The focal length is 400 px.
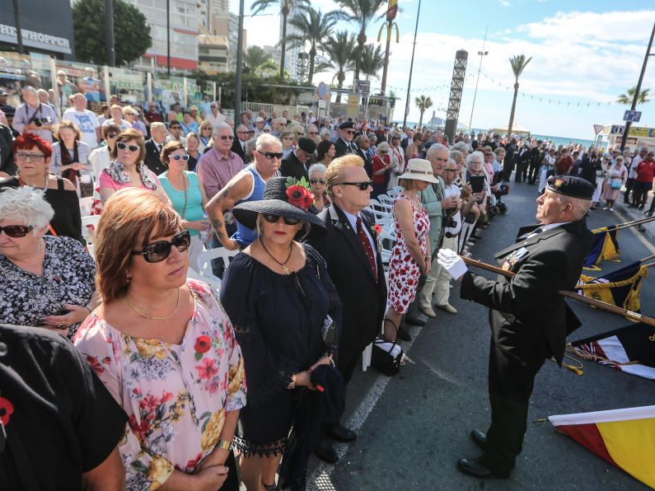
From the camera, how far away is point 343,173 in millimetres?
2931

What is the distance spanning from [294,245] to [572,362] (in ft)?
11.7

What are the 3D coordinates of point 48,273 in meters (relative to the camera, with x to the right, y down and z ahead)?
(-1.45, 0.14, 2.14)

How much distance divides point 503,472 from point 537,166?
19231 mm

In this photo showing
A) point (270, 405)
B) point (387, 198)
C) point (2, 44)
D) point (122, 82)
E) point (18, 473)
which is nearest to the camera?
point (18, 473)

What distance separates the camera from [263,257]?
2108 millimetres

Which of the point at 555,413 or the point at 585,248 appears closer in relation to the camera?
the point at 585,248

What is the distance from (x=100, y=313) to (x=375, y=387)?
8.71ft

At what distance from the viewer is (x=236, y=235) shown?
3.29 metres

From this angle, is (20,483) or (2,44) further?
(2,44)

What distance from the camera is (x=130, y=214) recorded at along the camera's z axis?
1451mm

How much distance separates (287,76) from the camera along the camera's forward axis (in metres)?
41.8

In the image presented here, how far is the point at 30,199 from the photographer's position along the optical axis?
6.97 feet

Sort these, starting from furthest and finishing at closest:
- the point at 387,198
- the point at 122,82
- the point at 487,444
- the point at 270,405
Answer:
the point at 122,82 > the point at 387,198 > the point at 487,444 > the point at 270,405

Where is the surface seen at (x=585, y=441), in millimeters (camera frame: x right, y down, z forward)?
(1936, 1474, 2929)

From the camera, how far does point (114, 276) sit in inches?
58.6

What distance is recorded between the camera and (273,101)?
96.8ft

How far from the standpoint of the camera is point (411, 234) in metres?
3.76

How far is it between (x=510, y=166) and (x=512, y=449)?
17.7 metres

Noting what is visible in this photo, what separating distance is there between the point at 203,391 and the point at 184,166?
323cm

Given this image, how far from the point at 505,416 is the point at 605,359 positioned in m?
2.42

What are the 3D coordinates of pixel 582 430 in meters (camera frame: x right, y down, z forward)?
(1.92, 1.39, 2.93)

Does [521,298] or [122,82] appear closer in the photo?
[521,298]
